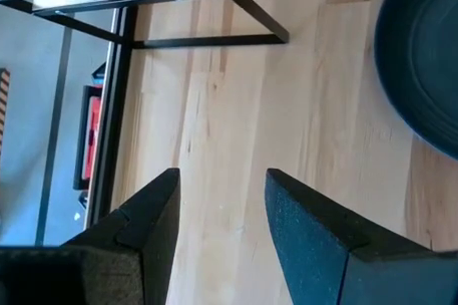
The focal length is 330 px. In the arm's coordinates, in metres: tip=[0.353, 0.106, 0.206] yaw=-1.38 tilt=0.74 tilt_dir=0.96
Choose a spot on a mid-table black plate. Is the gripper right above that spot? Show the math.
Mid-table black plate: pixel (456, 54)
Where the gripper would land: (340, 179)
Error right in the picture ≈ 0.091 m
Error up in the picture ≈ 0.092 m
Picture right, in the arm's axes = (cos(yaw), sin(yaw)) = (cos(-1.38), sin(-1.38)) = (0.190, -0.982)
Picture up, in the arm's axes = (-sin(yaw), cos(yaw)) = (0.982, 0.190)
Move = error right · picture right + error up · picture up = 0.091 · (0.190, -0.982) + 0.092 · (0.982, 0.190) = (0.108, -0.072) m
Target = tip + move = (0.353, 0.106) + (0.108, -0.072) = (0.461, 0.034) m
Length of the move = √(0.108² + (-0.072)²) = 0.130 m
Lined up (within 0.02 m)? 0.130 ≥ 0.02, so no
